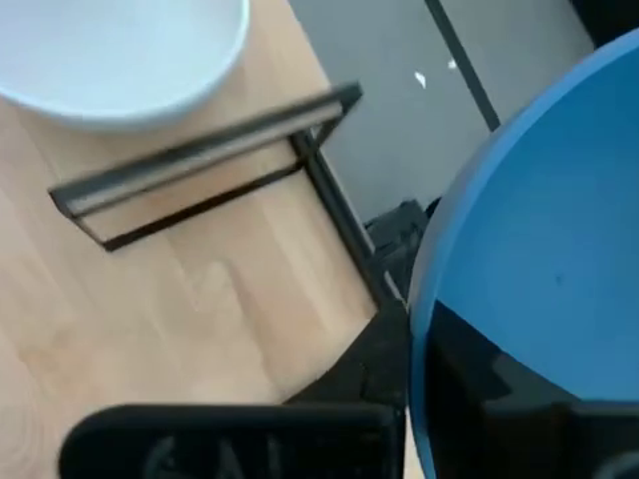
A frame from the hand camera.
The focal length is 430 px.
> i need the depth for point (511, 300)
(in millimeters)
123 mm.
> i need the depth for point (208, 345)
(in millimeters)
422 mm.
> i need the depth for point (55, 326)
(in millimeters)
385 mm.
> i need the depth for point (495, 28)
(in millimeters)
1752 mm.
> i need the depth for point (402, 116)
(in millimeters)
1540 mm.
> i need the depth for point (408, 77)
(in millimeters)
1572 mm.
